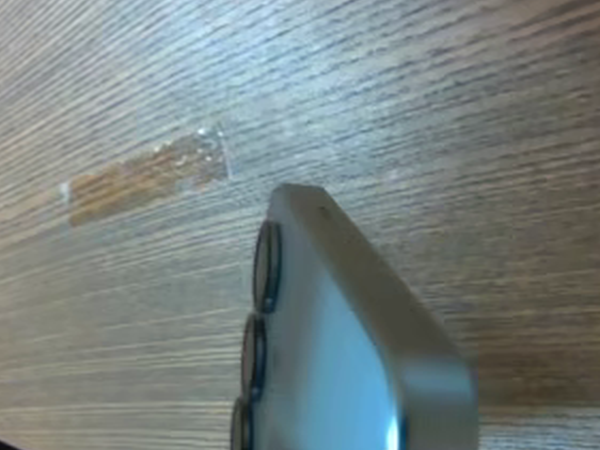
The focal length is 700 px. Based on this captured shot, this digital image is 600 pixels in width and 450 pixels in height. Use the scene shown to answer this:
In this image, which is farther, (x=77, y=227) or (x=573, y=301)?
(x=77, y=227)

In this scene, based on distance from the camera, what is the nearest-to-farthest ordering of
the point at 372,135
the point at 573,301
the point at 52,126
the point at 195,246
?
the point at 573,301 < the point at 372,135 < the point at 195,246 < the point at 52,126

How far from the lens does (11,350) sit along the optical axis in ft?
1.06

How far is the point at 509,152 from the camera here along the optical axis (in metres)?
0.16

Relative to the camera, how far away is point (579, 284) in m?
0.16

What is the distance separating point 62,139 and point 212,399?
0.11 meters

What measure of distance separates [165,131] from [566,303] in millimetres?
131

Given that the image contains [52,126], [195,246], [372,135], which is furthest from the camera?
[52,126]

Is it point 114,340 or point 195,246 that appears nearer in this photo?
point 195,246

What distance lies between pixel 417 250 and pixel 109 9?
0.422ft

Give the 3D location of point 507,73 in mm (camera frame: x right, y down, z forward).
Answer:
(45, -33, 160)

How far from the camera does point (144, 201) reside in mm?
240

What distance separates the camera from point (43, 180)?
0.27 metres

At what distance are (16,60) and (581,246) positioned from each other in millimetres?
214

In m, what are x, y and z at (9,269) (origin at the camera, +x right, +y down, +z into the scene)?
(-0.133, 0.020, 0.306)

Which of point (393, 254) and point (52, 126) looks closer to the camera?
point (393, 254)

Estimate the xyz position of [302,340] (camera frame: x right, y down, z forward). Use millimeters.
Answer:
(0, 15, 87)

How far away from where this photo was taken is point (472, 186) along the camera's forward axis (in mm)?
170

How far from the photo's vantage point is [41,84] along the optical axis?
0.26 m

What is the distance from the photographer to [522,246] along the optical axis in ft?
0.55

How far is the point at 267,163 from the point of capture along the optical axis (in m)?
0.20

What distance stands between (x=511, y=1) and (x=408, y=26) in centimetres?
2.4
